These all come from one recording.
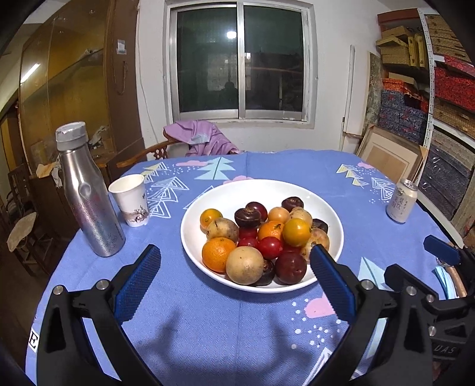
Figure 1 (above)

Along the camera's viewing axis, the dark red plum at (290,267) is 0.190 metres out.
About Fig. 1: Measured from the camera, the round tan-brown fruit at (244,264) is 0.178 metres away.
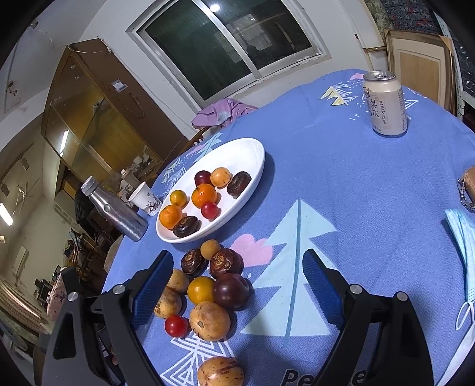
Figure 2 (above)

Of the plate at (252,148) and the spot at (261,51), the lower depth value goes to the plate at (252,148).
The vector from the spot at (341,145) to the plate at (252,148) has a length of 0.165 metres.
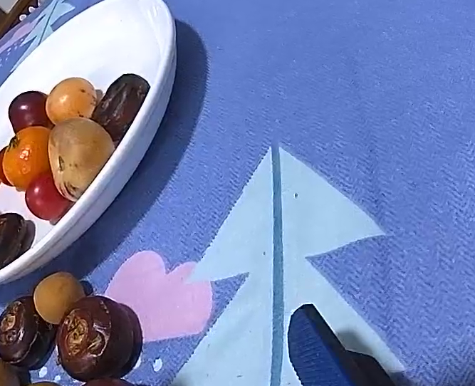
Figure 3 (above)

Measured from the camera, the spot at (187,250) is 0.203 metres away.
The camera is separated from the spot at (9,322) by 0.209 metres.
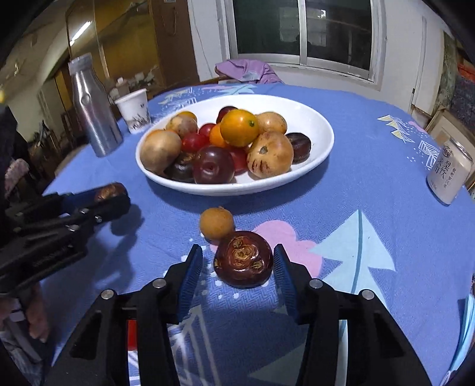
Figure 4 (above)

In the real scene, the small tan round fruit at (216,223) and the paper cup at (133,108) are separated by 0.315 metres, point to point.
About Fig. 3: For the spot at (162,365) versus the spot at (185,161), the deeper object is the spot at (185,161).
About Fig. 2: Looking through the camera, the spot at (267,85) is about 1.145 metres away.
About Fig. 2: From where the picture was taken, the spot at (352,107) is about 0.280 metres away.
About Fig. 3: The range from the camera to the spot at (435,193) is 0.157 metres.
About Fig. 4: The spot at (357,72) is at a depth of 0.867 metres.
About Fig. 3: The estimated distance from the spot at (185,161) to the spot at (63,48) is 0.214 metres.
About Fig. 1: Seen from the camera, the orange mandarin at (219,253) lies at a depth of 0.211 metres.
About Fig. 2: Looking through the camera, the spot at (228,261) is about 0.202 metres away.
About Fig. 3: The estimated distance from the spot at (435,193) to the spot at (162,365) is 0.131 metres.
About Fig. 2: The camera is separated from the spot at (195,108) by 1.383 metres.
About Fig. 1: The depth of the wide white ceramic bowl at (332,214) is 0.284 metres.
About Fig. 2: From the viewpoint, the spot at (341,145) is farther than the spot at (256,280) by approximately 0.055 metres.
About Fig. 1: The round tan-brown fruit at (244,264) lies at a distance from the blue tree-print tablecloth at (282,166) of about 0.400 metres.
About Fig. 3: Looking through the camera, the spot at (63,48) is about 0.361 metres away.
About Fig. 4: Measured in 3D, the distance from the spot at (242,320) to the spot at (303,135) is 0.191 metres.
